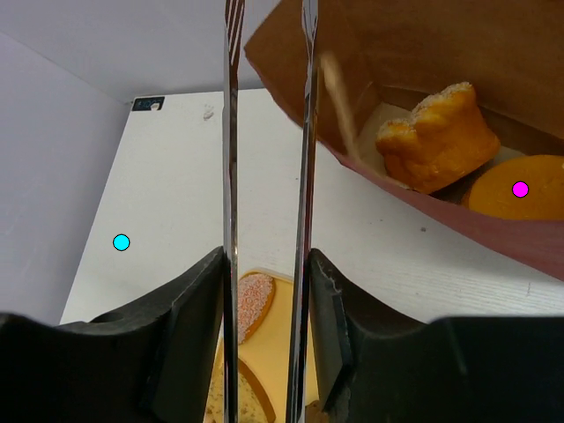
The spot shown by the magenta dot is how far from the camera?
0.339 metres
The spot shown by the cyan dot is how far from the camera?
0.731 metres
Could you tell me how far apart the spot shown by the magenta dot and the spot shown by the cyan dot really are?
0.705 metres
